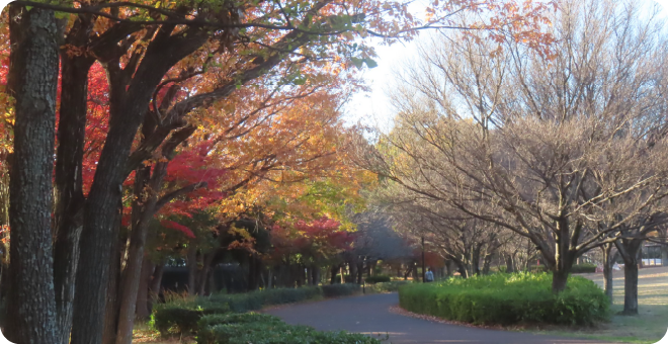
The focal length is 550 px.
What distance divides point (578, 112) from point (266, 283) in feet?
124

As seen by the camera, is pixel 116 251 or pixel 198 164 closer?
pixel 116 251

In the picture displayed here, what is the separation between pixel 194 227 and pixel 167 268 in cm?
1662

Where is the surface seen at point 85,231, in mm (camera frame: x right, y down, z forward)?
(-2655, 633, 5887)

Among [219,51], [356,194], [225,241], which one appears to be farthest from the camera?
[225,241]

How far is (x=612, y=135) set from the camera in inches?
524

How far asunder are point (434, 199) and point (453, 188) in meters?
1.06

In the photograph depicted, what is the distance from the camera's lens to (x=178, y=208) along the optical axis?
1425 centimetres

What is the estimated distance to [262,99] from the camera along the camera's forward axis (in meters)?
11.5

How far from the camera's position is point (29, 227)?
4770mm

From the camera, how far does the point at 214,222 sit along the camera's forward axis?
816 inches

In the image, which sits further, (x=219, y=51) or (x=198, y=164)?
(x=198, y=164)

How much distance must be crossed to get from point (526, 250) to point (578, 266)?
27084mm

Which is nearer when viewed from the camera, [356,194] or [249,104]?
[249,104]

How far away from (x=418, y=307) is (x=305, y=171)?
12470mm

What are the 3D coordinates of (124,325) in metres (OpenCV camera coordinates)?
(-3.84, 2.82, 10.12)

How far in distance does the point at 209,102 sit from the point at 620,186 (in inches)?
400

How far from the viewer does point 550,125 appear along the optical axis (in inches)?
510

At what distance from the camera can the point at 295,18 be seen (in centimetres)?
636

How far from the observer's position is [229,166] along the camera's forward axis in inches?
474

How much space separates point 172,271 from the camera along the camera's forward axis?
34.4 meters

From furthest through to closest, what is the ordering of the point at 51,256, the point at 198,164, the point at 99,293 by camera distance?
1. the point at 198,164
2. the point at 99,293
3. the point at 51,256

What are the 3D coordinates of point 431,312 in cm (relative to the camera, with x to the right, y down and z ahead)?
(373, 536, 2106)
